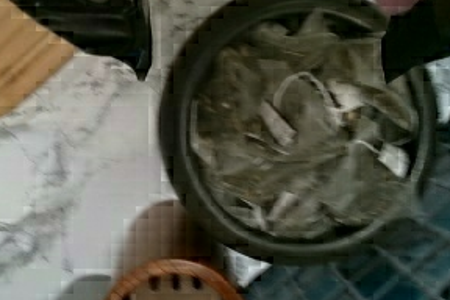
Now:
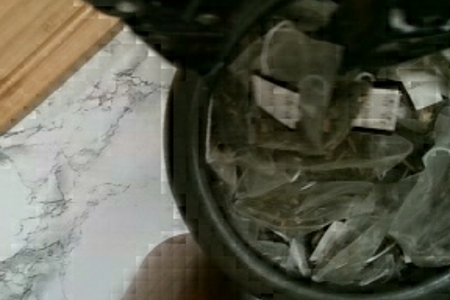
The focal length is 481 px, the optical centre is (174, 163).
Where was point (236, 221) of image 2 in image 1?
[214, 192]
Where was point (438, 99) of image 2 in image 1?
[360, 104]
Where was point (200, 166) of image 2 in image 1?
[188, 151]
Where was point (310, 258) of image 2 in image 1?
[268, 219]
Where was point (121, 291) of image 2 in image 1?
[112, 251]
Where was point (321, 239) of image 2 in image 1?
[275, 205]
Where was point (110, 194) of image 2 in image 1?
[103, 167]
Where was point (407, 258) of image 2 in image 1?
[337, 219]
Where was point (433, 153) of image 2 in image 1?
[354, 145]
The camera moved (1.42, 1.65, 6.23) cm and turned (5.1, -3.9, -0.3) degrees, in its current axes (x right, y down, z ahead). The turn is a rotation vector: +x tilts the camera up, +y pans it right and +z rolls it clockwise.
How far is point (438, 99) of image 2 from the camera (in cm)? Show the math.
In image 1: (360, 104)
Lens distortion: small
Corrected for the turn = (360, 104) rotated by (-5.1, 3.9, 0.3) degrees = (397, 147)
Shift in y = 147 - 99 = 48 px
Pixels from centre = 147 - 163 = -16 px
Depth = (focal length * move down - pixels from centre * move ahead) / shift = (481 * 1.65 - (-16) * 6.23) / 48 = (793.65 - (-99.68)) / 48 = 893.33 / 48 = 18.6 cm
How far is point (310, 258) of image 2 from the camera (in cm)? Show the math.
In image 1: (268, 219)
Lens distortion: small
Corrected for the turn = (268, 219) rotated by (-5.1, 3.9, 0.3) degrees = (304, 265)
Shift in y = 265 - 258 = 7 px, too small to triangulate
Depth by eye ≈ 20.3 cm
